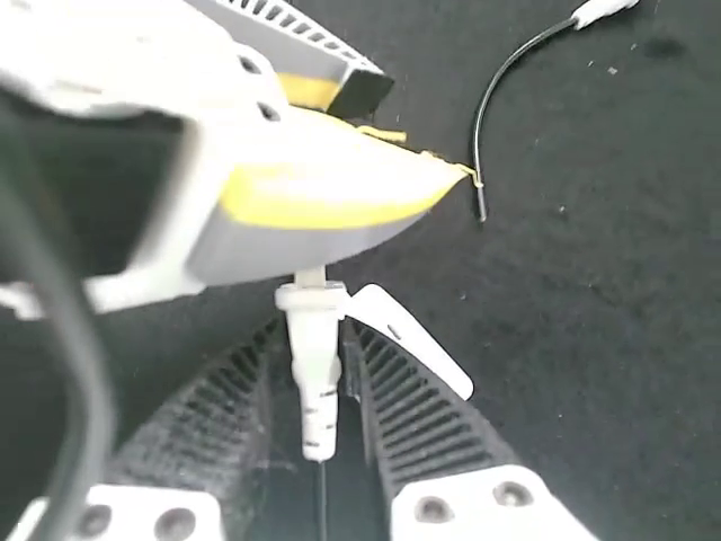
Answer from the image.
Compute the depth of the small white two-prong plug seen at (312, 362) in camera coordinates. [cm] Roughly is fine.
About 12 cm.
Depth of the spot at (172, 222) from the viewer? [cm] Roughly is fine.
About 7 cm.
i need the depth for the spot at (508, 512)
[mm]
About 73 mm.
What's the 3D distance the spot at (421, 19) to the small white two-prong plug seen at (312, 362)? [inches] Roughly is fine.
About 7 in.
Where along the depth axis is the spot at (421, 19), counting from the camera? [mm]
About 237 mm.
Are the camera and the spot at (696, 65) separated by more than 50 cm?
No.
